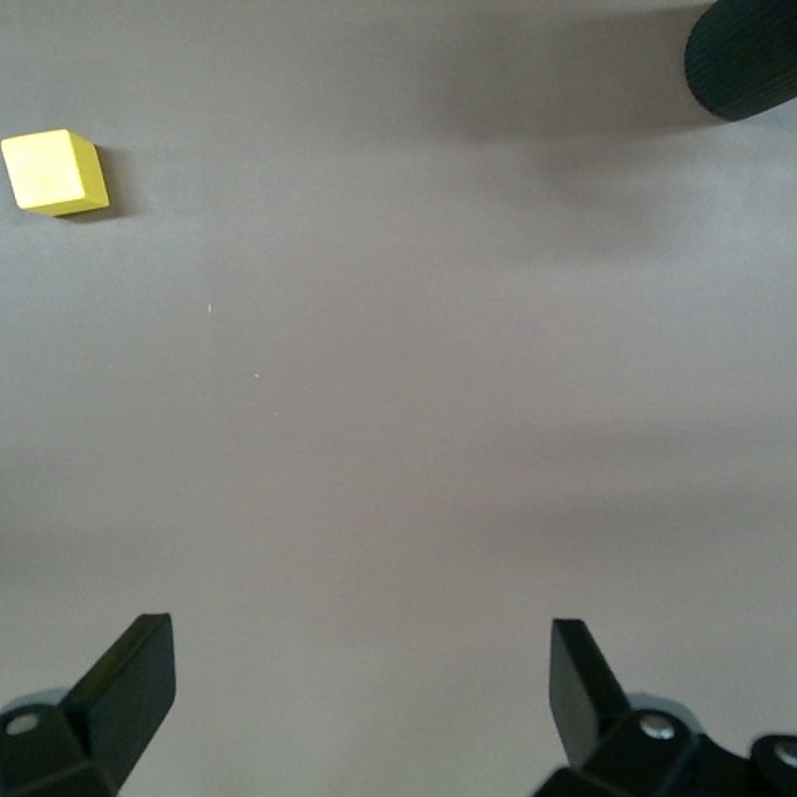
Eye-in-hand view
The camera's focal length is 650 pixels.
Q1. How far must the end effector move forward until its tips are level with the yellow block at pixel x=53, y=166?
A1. ~0.321 meters

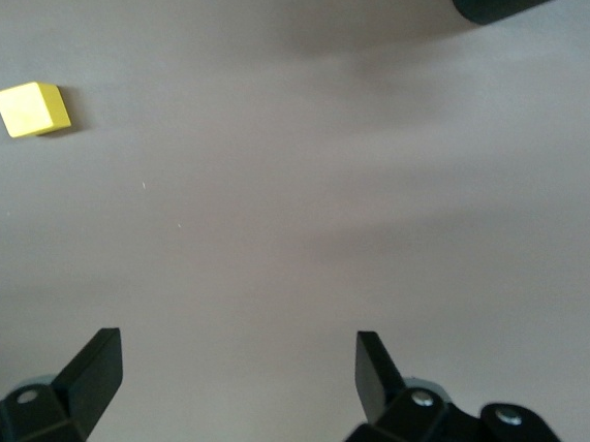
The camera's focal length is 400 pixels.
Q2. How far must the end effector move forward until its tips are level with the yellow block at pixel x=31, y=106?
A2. ~0.279 meters

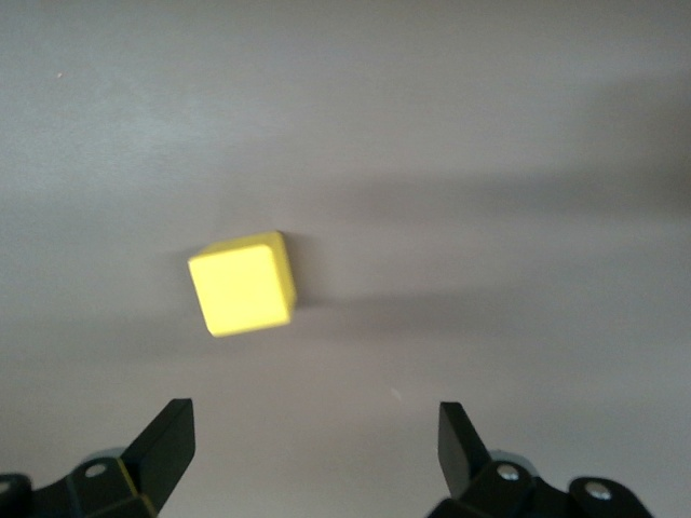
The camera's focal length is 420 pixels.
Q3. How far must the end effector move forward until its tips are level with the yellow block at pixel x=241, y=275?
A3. ~0.082 meters

